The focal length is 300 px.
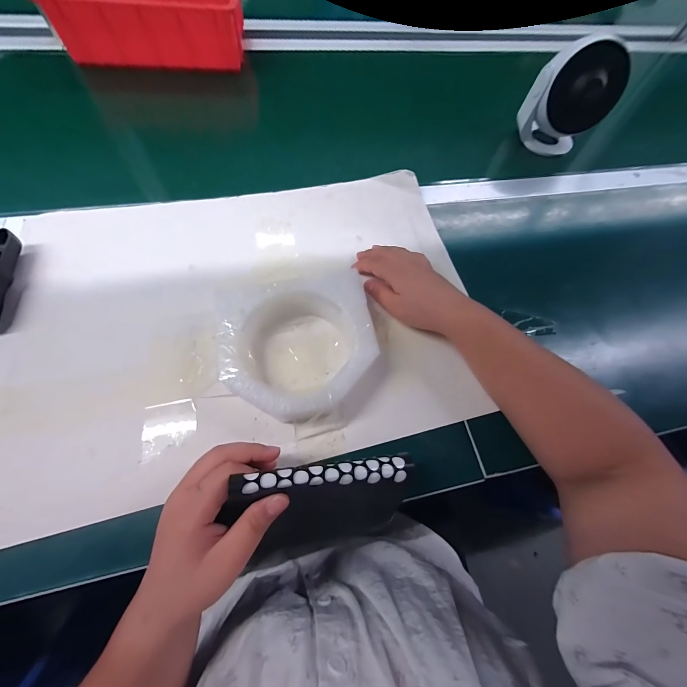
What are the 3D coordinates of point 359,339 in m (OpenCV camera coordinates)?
(0.016, -0.004, 0.284)

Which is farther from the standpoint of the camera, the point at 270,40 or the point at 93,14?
the point at 270,40

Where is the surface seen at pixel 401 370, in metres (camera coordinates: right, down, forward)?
(0.061, 0.029, 0.312)

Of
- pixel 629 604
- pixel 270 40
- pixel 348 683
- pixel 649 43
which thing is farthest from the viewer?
pixel 649 43

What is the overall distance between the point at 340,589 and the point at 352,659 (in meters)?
0.082

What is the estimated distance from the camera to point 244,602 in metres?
0.296

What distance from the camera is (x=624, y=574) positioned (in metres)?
0.174

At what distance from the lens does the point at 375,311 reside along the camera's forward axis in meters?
0.340

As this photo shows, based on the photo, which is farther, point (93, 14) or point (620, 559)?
point (93, 14)

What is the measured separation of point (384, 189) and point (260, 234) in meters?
0.182

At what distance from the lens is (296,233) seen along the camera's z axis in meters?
0.379

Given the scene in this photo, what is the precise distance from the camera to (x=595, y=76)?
1.363ft

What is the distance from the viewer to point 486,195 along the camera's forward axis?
0.433 m

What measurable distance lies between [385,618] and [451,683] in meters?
0.065

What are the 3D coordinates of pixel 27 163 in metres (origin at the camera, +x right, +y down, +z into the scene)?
(-0.560, -0.319, 0.524)

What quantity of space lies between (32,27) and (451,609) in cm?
129.8

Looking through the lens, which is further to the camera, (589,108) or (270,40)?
(270,40)

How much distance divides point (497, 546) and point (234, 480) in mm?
923

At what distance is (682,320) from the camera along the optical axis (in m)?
0.418

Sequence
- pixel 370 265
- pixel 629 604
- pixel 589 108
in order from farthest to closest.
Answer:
pixel 589 108 → pixel 370 265 → pixel 629 604

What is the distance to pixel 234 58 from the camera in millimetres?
516

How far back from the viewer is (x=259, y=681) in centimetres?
19.1

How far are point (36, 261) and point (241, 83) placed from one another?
1.915ft
